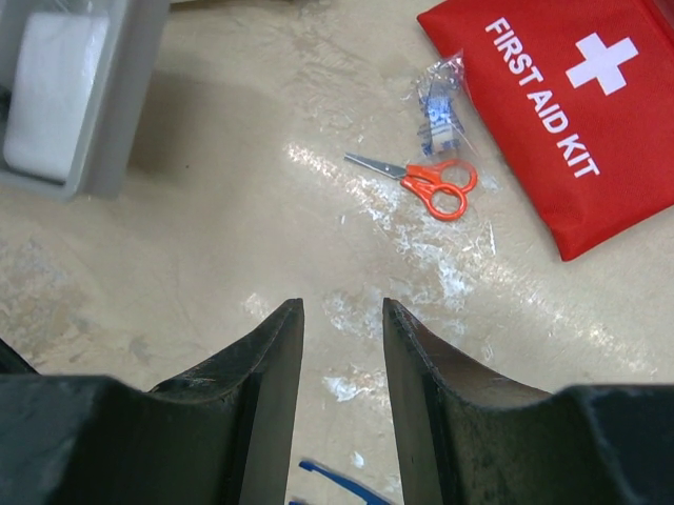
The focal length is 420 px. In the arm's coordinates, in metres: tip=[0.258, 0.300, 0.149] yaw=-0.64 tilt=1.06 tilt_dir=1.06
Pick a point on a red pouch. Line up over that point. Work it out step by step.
Red pouch: pixel (570, 78)
Spot straight below the gripper: (389, 317)
Offset right in the picture ≈ 0.114 m
Offset up in the picture ≈ 0.137 m
Picture right, in the arm's axes = (cos(yaw), sin(yaw)) = (cos(-0.64), sin(-0.64)) = (0.802, -0.597)
Picture up, in the arm's axes = (-sin(yaw), cos(yaw)) = (0.597, 0.802)
Move = offset right × picture right + offset up × picture up = 0.114 × (0.802, -0.597) + 0.137 × (0.597, 0.802) = (0.173, 0.042) m
New position = tip + move = (0.258, 0.300) + (0.173, 0.042) = (0.431, 0.342) m
Distance to move = √(0.173² + 0.042²) = 0.178 m
Lined up to begin with (within 0.02 m)? 0.178 ≥ 0.02, so no
